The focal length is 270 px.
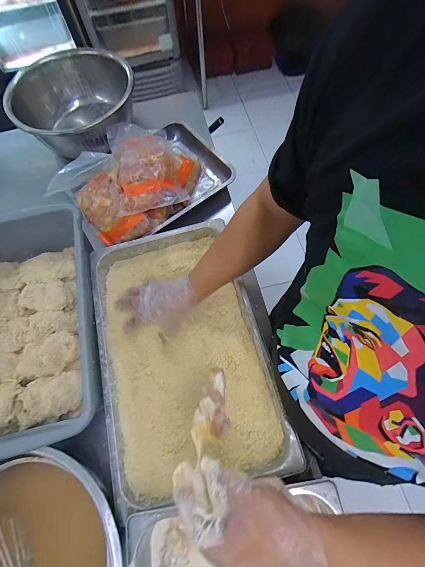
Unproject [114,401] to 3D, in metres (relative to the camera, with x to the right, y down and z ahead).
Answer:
(-0.188, 0.225, 0.520)

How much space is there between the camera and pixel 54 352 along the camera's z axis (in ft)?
1.776

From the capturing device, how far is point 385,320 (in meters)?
0.206

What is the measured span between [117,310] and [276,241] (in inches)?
13.96

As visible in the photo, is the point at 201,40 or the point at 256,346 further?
the point at 201,40

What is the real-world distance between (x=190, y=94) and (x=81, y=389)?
8.547 feet

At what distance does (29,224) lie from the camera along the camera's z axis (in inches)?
23.70

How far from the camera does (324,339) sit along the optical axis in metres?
0.289

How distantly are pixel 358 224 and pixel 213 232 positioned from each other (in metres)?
0.479

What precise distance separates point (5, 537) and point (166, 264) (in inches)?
21.65

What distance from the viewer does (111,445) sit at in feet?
1.597

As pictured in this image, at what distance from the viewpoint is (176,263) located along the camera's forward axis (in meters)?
0.658

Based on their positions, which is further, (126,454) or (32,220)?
(32,220)

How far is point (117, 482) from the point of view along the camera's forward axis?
464 mm

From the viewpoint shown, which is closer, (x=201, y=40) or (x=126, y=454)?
(x=126, y=454)

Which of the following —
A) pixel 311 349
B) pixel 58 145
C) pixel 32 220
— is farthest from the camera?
pixel 58 145

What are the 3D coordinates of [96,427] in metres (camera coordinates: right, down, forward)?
(-0.230, 0.284, 0.538)

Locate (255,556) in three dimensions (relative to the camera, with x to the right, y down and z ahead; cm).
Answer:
(4.1, 25.9, 25.8)

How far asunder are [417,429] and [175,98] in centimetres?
265.9

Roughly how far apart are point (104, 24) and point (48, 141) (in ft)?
5.333

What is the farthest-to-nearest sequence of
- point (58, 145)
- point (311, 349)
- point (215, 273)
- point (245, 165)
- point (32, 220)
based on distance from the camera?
point (245, 165), point (58, 145), point (32, 220), point (215, 273), point (311, 349)

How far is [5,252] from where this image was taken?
0.653 metres

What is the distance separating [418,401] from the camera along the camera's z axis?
8.02 inches
